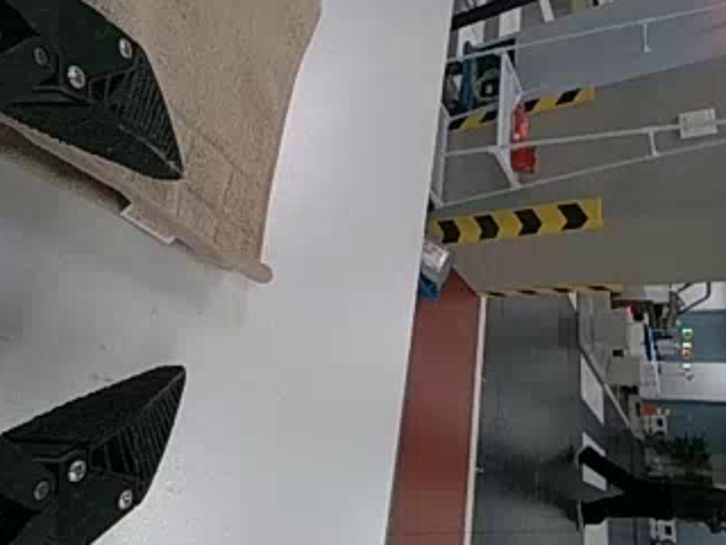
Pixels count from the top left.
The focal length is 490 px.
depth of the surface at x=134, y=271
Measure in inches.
approx. 9.2 inches

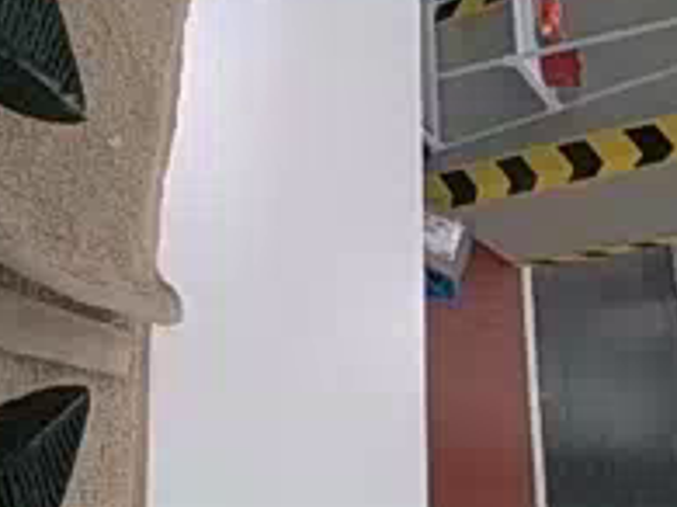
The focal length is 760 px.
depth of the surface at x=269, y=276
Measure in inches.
approx. 13.9 inches

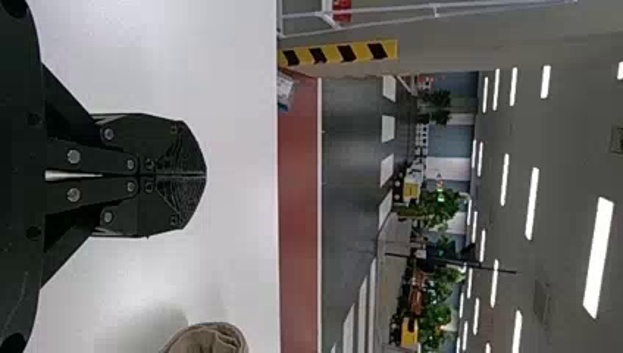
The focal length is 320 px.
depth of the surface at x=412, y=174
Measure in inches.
approx. 353.0 inches

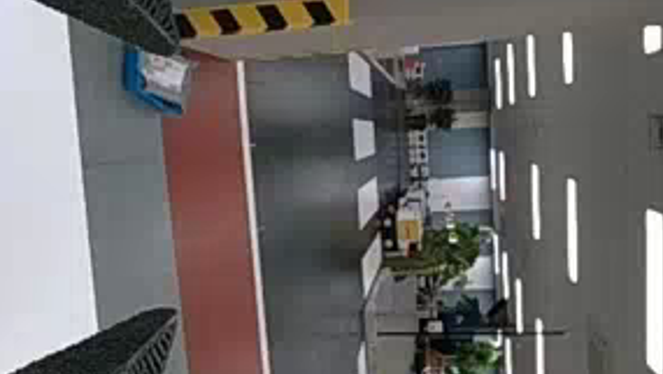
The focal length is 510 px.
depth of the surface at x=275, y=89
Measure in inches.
approx. 145.1 inches

